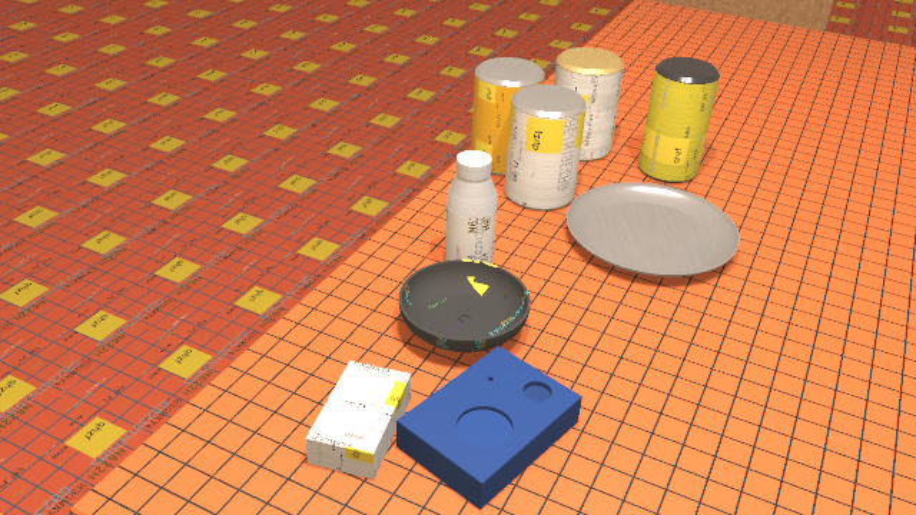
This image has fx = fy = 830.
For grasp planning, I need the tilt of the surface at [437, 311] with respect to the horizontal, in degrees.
approx. 0°
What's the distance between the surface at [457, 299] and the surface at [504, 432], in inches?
approx. 6.7 inches
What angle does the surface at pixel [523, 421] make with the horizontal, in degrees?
approx. 0°
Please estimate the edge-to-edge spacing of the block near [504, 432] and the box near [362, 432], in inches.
approx. 0.2 inches
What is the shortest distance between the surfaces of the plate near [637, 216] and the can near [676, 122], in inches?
approx. 1.3 inches
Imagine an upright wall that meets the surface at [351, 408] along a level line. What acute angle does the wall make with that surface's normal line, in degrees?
approx. 0°
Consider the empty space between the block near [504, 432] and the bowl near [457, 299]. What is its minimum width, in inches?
approx. 0.2 inches
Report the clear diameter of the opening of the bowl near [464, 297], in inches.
approx. 4.0 inches
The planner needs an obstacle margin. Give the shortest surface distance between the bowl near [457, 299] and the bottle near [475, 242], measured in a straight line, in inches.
approx. 0.4 inches
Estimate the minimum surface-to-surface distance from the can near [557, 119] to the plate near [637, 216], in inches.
approx. 0.4 inches
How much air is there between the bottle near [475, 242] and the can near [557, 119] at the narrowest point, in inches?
approx. 3.9 inches
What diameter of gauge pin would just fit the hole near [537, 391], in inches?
approx. 0.8 inches
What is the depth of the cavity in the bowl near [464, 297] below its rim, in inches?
approx. 0.9 inches
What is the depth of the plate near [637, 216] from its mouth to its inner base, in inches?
approx. 0.5 inches
